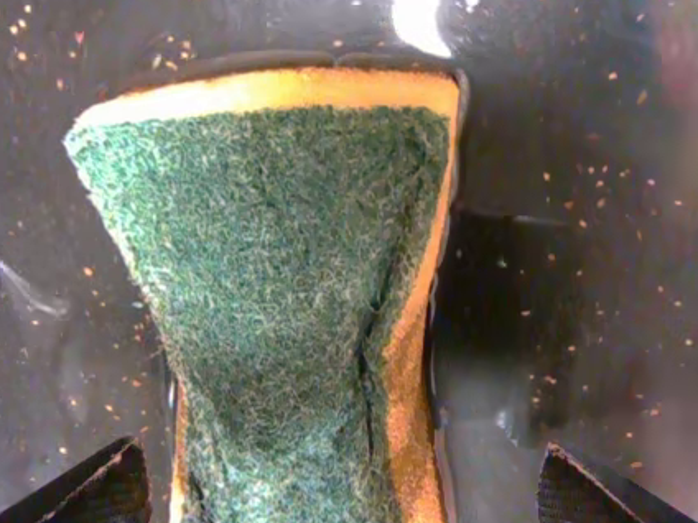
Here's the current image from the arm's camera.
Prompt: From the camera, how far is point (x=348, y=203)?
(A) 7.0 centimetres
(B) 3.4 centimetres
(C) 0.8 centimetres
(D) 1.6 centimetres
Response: (A) 7.0 centimetres

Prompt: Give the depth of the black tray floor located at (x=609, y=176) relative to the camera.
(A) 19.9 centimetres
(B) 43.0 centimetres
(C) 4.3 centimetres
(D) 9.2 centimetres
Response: (D) 9.2 centimetres

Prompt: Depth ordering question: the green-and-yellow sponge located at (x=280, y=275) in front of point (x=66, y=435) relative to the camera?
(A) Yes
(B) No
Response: (A) Yes

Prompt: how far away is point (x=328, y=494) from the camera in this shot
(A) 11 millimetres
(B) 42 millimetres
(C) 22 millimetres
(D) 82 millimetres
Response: (D) 82 millimetres

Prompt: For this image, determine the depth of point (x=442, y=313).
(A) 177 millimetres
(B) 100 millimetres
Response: (B) 100 millimetres

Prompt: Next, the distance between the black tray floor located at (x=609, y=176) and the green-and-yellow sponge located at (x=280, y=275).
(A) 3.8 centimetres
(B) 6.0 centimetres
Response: (B) 6.0 centimetres

